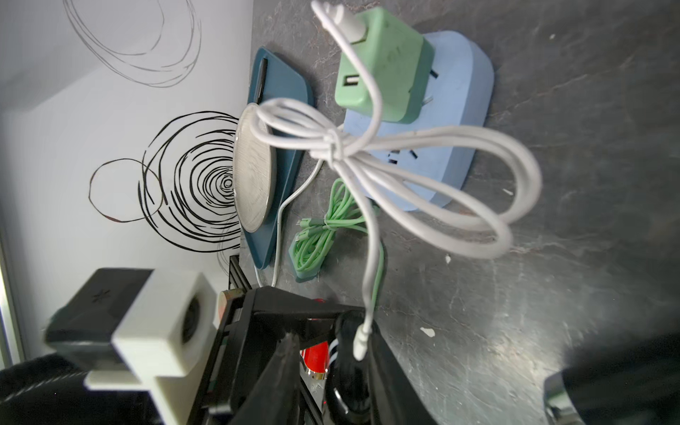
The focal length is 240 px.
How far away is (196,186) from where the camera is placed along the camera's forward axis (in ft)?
1.788

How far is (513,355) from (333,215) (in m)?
0.153

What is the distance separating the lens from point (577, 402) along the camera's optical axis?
0.090 metres

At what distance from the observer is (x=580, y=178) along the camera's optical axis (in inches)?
4.30

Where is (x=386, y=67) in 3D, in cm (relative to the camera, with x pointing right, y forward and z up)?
(2.6, 11.5, 6.5)

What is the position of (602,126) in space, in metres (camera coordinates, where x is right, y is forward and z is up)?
(0.118, 0.103, 0.035)

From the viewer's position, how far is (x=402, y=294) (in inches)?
7.50

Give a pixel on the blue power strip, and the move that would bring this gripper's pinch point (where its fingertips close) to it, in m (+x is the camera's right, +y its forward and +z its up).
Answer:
[453, 110], offset (0.063, 0.031, 0.101)

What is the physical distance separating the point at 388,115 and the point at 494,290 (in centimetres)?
11.3

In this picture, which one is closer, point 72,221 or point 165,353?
point 165,353

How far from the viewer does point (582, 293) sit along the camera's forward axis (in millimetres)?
110

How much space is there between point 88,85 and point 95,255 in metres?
0.300

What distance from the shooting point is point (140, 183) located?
487 mm

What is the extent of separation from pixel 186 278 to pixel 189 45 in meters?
0.541

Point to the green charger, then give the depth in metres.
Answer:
[383, 66], 0.114 metres

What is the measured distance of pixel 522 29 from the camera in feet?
0.408

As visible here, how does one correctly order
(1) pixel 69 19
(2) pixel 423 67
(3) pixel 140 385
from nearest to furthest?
(3) pixel 140 385 < (2) pixel 423 67 < (1) pixel 69 19

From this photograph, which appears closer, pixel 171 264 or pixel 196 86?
pixel 196 86

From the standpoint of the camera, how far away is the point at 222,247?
2.027 ft
